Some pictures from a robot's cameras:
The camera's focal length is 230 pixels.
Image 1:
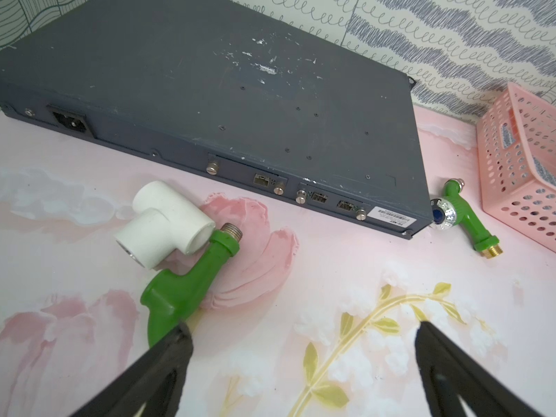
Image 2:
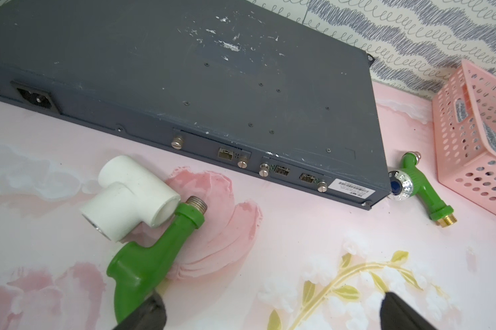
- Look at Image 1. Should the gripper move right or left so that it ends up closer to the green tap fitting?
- left
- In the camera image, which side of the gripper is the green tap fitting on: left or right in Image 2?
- left
